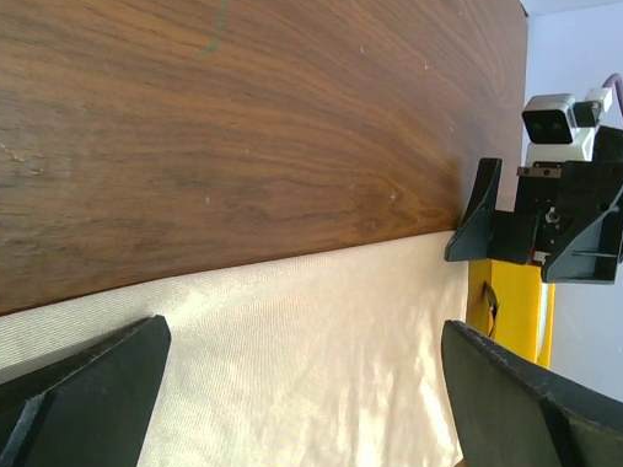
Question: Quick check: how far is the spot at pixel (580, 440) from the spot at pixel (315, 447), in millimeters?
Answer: Straight-line distance, the spot at pixel (580, 440) to the spot at pixel (315, 447): 199 millimeters.

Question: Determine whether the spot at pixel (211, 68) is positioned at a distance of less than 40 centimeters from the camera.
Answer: yes

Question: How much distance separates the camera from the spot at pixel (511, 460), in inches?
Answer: The depth of the spot at pixel (511, 460) is 3.6 inches.

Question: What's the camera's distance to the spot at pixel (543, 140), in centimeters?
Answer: The spot at pixel (543, 140) sits 45.2 centimeters from the camera.

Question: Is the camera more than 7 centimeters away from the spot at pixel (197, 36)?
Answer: yes

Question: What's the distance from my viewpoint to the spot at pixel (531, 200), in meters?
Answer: From where the picture was taken, the spot at pixel (531, 200) is about 0.465 meters away.

